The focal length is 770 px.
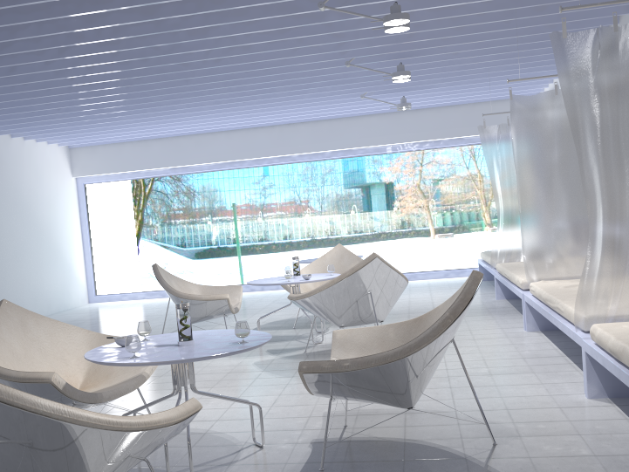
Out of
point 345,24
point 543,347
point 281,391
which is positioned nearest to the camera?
point 281,391

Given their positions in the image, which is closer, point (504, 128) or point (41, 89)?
point (41, 89)

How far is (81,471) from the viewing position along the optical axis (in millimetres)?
2214

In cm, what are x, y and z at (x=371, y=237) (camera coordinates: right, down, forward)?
(95, 3, 1317)

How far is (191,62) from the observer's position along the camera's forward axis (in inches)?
274

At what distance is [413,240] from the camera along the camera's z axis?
13.1 metres

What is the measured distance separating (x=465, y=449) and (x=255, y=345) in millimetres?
1008

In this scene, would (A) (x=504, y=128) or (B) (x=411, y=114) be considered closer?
(A) (x=504, y=128)

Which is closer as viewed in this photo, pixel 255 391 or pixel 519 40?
pixel 255 391

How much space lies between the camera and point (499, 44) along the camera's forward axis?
7311mm

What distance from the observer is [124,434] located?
2197mm

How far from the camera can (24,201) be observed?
10357mm

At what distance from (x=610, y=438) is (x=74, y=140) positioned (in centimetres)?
942

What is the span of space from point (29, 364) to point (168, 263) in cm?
990

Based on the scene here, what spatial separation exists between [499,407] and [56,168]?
9.06 m

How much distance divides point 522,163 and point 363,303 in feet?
5.64

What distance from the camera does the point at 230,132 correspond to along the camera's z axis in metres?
11.6

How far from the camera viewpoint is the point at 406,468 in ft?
10.2

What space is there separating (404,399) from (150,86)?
5.43m

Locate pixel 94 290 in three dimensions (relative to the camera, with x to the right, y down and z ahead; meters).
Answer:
(-3.50, 0.86, 12.11)

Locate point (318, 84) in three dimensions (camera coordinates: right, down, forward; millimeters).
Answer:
(41, -1656, 8576)

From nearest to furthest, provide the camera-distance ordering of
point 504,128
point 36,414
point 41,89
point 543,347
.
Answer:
point 36,414 < point 543,347 < point 41,89 < point 504,128

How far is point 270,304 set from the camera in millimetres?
9696
